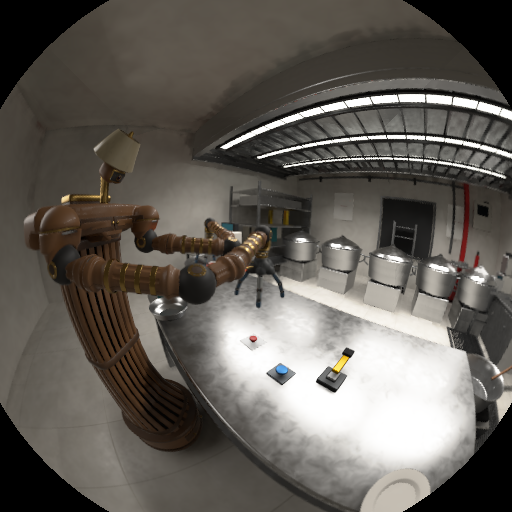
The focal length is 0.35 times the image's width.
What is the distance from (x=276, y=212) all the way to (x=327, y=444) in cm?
579.1

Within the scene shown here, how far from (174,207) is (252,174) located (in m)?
2.444

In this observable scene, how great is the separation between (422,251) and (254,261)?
5.086 metres

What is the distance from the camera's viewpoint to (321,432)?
0.365 metres

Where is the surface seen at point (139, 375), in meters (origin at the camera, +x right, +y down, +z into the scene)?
(-0.684, 0.702, 0.719)

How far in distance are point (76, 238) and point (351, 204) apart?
577.2 cm

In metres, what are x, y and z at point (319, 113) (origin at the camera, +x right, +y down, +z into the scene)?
(0.803, -1.802, 1.640)

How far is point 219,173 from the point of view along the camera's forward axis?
406.9 cm

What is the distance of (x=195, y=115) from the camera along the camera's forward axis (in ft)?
8.316

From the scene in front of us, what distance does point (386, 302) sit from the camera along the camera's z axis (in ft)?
8.799

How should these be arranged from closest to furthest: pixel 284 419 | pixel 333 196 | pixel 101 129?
pixel 284 419 → pixel 101 129 → pixel 333 196

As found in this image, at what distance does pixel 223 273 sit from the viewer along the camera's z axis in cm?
48.1

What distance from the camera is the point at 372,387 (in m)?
0.517

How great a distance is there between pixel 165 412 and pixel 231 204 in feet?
13.425

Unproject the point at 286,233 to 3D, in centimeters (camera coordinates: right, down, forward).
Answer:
(95.8, -70.7, 550.5)

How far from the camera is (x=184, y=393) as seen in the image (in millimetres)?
954

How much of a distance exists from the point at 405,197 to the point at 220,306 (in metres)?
5.272

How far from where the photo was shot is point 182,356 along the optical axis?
2.413 ft

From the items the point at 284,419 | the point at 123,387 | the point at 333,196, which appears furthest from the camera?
the point at 333,196

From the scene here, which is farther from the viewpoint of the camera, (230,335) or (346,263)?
(346,263)

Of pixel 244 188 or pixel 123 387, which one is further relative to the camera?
pixel 244 188

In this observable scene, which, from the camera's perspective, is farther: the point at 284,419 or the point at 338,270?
the point at 338,270

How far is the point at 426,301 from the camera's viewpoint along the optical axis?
2141 millimetres
